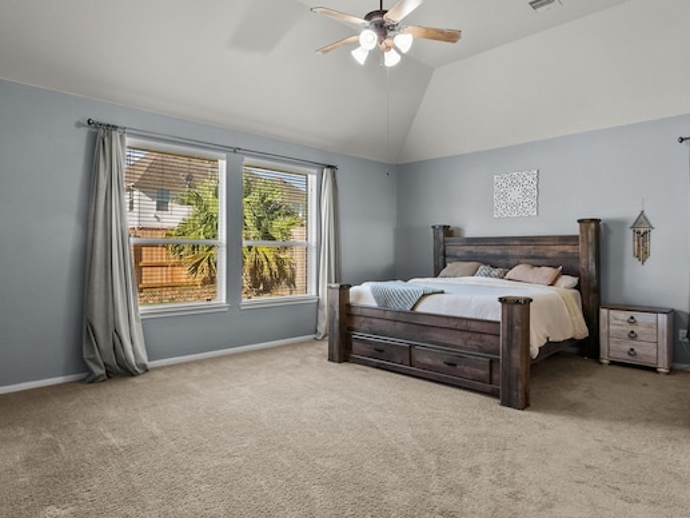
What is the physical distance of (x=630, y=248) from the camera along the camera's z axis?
4.67 meters

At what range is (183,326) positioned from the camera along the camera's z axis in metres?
4.43

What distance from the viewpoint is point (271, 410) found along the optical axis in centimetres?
308

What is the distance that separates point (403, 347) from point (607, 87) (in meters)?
3.31

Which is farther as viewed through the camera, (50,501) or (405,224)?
(405,224)

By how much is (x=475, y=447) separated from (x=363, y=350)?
184 centimetres

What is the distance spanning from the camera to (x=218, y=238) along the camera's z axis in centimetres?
477

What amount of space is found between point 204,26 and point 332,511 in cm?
364

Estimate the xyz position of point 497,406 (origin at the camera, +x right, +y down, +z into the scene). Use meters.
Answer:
(1.08, 1.05, 3.20)

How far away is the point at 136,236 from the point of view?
13.8 ft

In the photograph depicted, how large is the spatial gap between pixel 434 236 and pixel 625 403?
3.22 m

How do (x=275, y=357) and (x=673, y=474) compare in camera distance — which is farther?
(x=275, y=357)

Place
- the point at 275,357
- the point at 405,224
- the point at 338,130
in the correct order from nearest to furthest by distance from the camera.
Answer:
the point at 275,357 < the point at 338,130 < the point at 405,224

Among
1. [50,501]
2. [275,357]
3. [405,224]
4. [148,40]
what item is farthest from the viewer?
[405,224]

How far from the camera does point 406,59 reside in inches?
193

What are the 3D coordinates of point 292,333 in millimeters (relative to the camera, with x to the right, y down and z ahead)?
(-638, 898, 5389)

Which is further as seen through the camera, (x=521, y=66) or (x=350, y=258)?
(x=350, y=258)

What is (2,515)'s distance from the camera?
1.83 metres

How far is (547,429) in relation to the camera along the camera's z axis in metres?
2.81

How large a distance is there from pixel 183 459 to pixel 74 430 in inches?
35.3

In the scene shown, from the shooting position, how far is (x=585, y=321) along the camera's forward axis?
4.69 meters

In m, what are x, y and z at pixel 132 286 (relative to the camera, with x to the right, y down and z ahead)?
(-1.92, 0.25, 3.96)

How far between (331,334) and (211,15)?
9.93 feet
